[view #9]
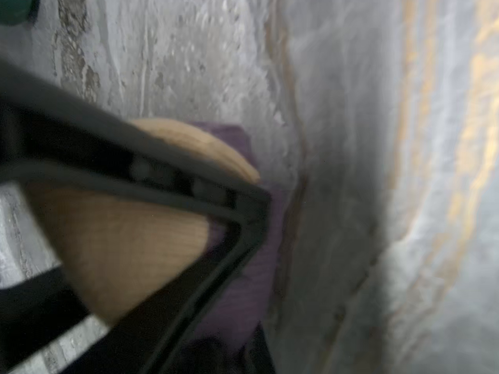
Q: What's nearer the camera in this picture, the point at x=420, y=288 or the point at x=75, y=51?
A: The point at x=420, y=288
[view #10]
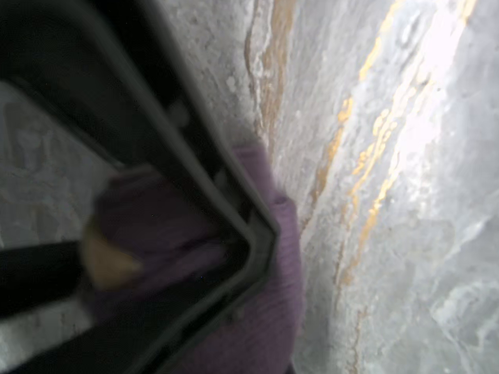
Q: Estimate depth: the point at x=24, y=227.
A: 11.4 cm
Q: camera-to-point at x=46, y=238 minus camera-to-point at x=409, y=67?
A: 5.0 cm
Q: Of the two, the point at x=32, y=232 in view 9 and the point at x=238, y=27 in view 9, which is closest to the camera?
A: The point at x=238, y=27 in view 9
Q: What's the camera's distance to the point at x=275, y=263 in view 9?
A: 8.1 cm
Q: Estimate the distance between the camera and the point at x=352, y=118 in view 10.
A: 7.1 cm
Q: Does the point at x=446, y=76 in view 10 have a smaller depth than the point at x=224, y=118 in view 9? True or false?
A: True
